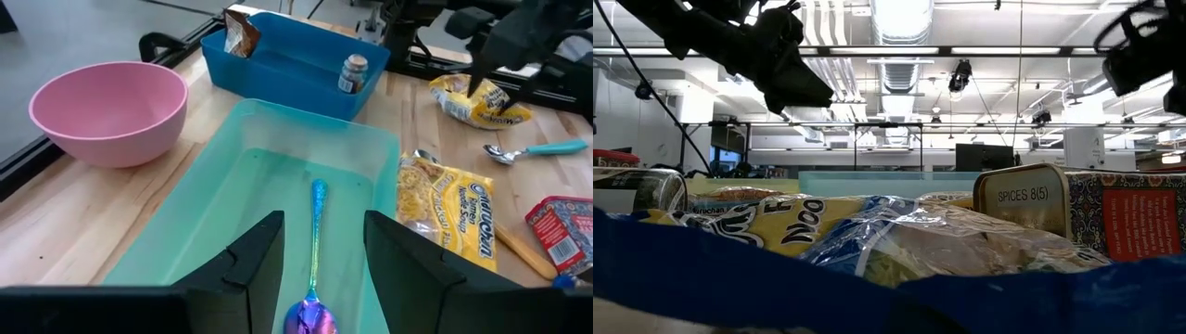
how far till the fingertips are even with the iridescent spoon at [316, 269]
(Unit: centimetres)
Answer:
13.6 cm
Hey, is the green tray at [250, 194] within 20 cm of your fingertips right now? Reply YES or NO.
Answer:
NO
